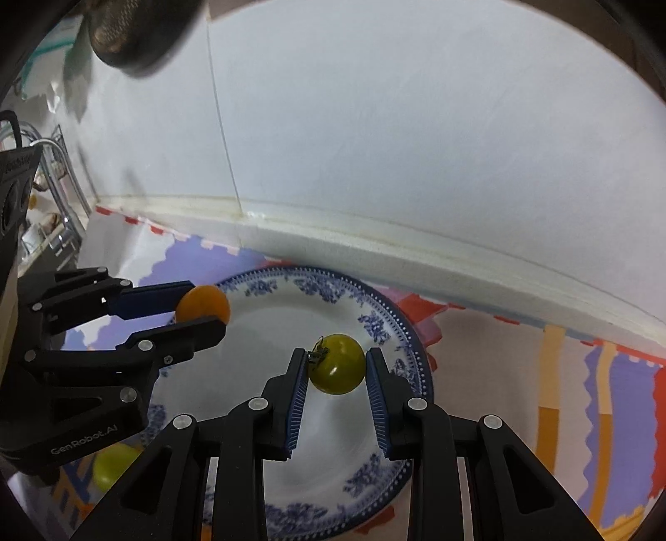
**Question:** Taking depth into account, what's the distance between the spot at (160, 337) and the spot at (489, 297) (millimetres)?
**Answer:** approximately 224 millimetres

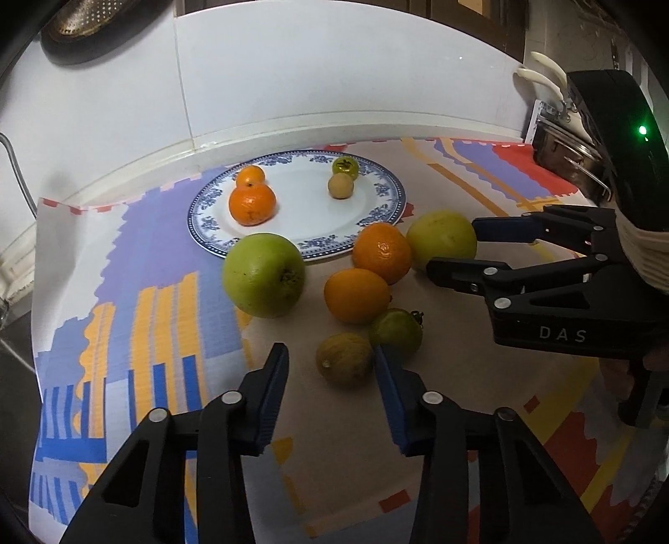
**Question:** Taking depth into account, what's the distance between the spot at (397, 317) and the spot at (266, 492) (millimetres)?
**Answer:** approximately 112 millimetres

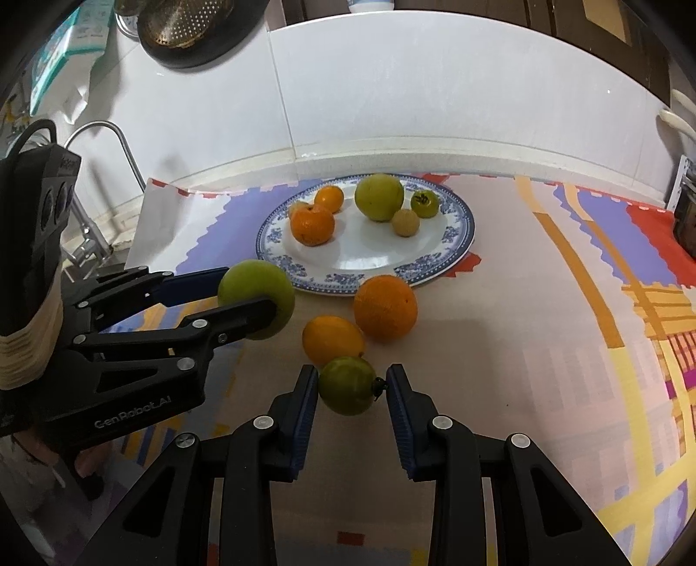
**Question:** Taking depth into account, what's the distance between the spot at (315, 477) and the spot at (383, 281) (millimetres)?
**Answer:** approximately 119 millimetres

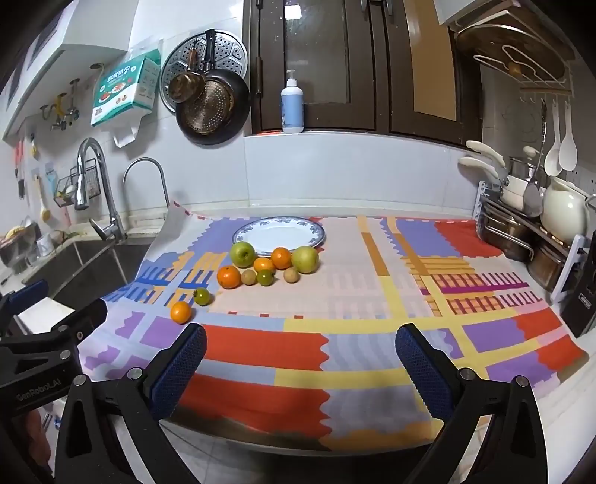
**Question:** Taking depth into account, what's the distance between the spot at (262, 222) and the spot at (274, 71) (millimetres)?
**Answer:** approximately 458 millimetres

